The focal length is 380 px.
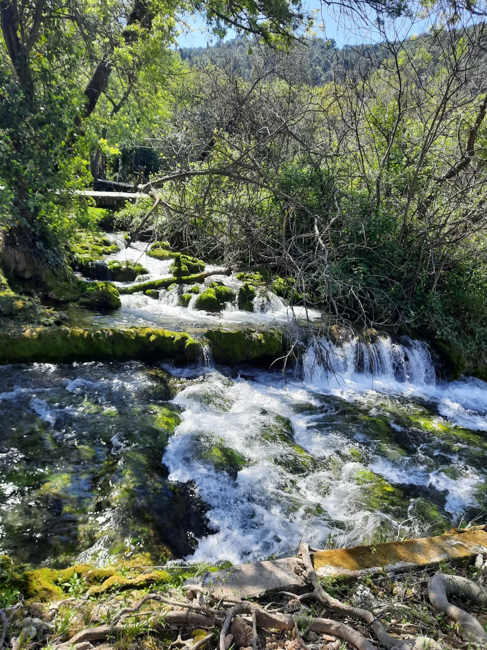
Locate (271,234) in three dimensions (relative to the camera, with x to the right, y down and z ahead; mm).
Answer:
(446, -1453, 6022)

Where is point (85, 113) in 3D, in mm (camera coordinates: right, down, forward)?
(-3615, -4836, 8609)

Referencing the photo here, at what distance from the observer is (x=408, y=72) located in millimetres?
8349

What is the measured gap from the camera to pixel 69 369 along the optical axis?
20.7 feet

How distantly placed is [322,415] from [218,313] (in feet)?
12.8

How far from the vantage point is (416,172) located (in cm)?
695

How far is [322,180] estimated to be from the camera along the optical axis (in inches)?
212

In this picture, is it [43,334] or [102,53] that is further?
[102,53]

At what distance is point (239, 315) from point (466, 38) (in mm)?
6863

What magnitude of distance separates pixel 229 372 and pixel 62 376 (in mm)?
2972

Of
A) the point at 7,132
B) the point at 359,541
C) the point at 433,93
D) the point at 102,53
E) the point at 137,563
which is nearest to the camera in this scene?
the point at 137,563

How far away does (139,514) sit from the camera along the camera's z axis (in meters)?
3.69

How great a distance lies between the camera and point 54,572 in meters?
2.42

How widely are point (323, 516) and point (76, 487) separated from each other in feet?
8.77

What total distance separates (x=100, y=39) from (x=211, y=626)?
8.85m

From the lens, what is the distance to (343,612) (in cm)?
199

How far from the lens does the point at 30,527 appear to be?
3.41 m

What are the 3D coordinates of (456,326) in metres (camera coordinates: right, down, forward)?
(4.93, 0.03, 8.74)

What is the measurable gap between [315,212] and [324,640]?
3987 mm

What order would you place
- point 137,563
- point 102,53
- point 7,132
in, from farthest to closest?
1. point 102,53
2. point 7,132
3. point 137,563

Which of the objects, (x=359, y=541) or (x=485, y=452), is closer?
(x=359, y=541)

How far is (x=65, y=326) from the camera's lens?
6.66 metres

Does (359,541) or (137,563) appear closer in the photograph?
(137,563)
